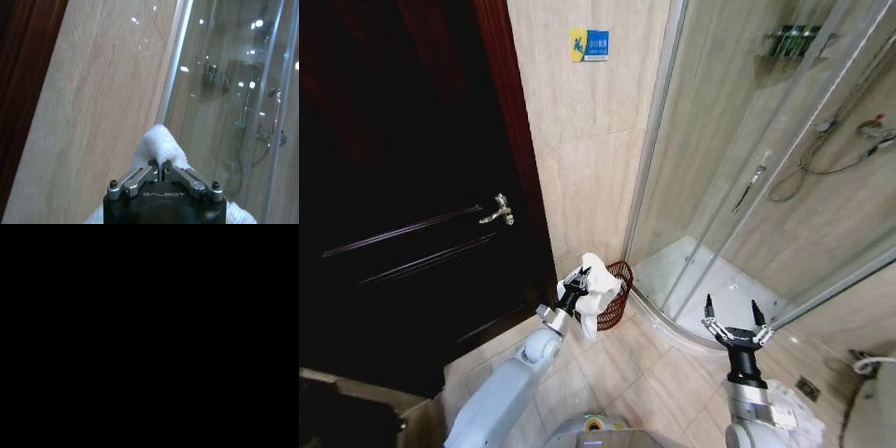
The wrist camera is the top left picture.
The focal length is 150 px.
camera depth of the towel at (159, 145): 19 centimeters.
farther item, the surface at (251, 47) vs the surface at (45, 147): The surface at (251, 47).
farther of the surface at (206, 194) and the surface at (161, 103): The surface at (161, 103).
